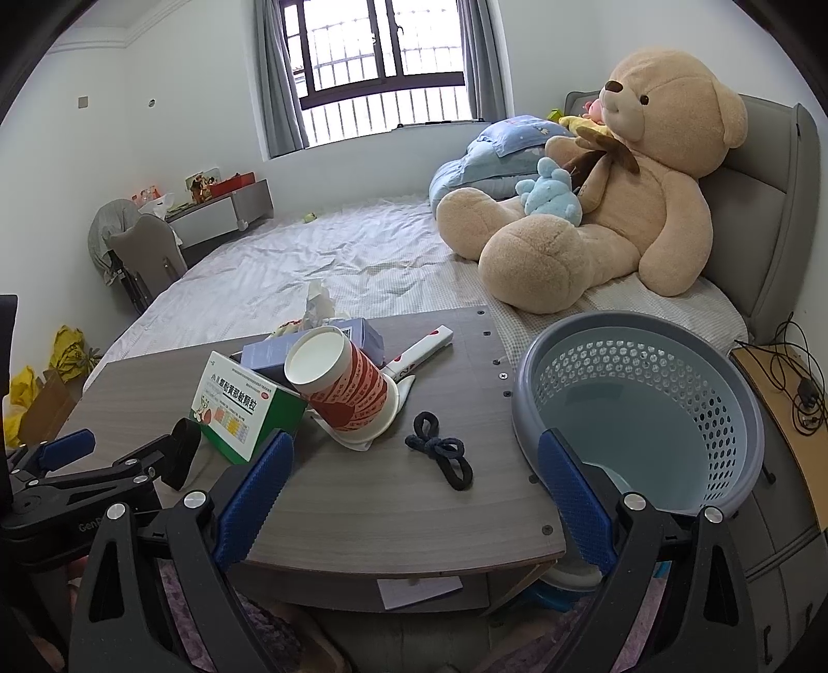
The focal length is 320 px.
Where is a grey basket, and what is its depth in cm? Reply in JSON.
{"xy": [645, 400], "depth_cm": 34.0}
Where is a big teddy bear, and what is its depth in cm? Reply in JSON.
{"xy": [653, 223], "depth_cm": 59.2}
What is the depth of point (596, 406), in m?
0.382
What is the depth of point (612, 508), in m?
0.065
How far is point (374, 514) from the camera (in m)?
0.208
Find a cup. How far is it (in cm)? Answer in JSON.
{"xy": [355, 398], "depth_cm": 22.9}
